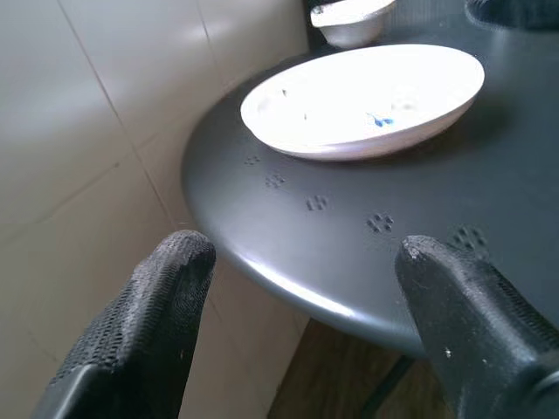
Q1. What distance separates the plate near x=367, y=97 from the camera? Measure in m. Number only.
A1. 0.389

Q2. Less than 0.1 m from the camera: is that where the point at x=359, y=283 is? Write 1 for yes and 0 for no.
A2. 0

Q3. what depth is the point at x=399, y=132 at
Measure in m. Number only.
A3. 0.260

Q4. Which is farther from the spot the photo was taken from, the point at x=221, y=182 or the point at x=481, y=189?
A4. point at x=221, y=182

Q5. How far away from the viewer does the point at x=465, y=189 sit? Measure in m. Number only.
A5. 0.250

Q6. How much distance lies between the plate near x=367, y=97 and the point at x=103, y=30, point to point? Measure in m. Number only.
A6. 0.290

Q7. depth of the point at x=539, y=81
Measure in m. Number only.
A7. 0.346

Q8. Between the point at x=399, y=132 and the point at x=539, y=81, what's the distance? Measure in m. Number only.
A8. 0.198

